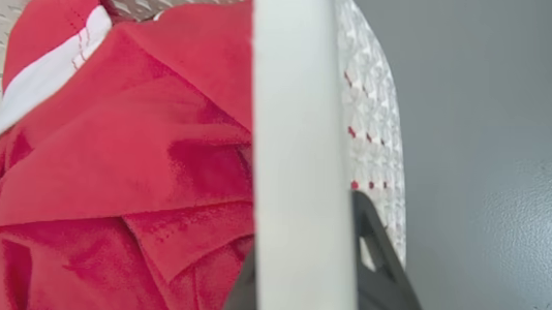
Question: What's the depth of the spot at (69, 17) in this frame? (Unit: centimeters) Round it. Answer in JSON.
Answer: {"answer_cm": 20}

Question: From this vantage point, how far off is the spot at (33, 121)? (Unit: centimeters) Round it. Answer in JSON.
Answer: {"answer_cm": 19}

Question: For this photo, is the spot at (106, 226) or the spot at (34, 73) closer to the camera? Answer in JSON.
Answer: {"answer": "spot at (106, 226)"}

Question: Straight-line distance, the spot at (132, 57) to the spot at (69, 17)? (Unit: centimeters) Round it. Answer in JSON.
Answer: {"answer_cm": 5}

Question: What depth would a depth sensor at the camera report for the spot at (51, 271)? (Unit: centimeters) Round it. Answer in JSON.
Answer: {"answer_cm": 17}

